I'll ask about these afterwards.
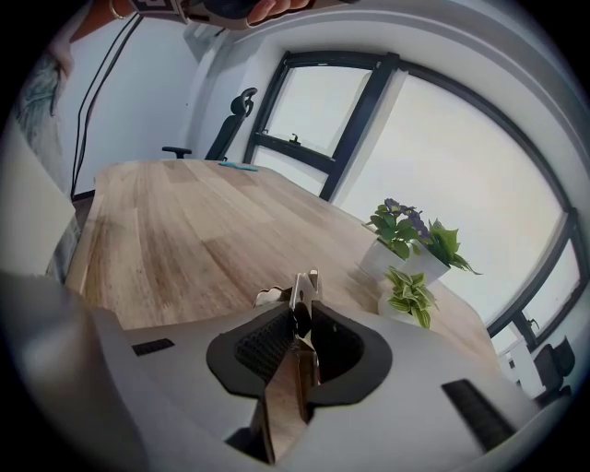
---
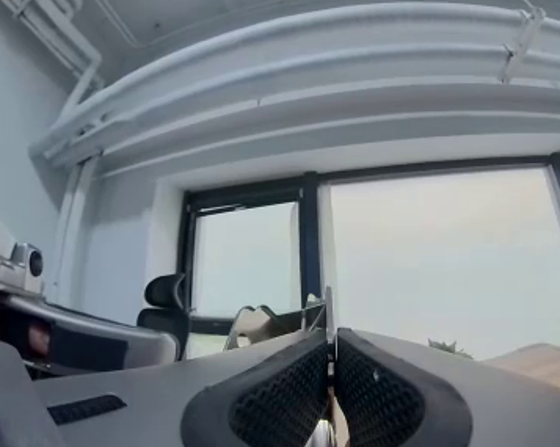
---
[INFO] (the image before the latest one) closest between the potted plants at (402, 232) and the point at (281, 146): potted plants at (402, 232)
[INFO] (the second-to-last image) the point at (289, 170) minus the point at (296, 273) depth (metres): 0.862
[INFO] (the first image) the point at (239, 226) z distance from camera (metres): 0.228
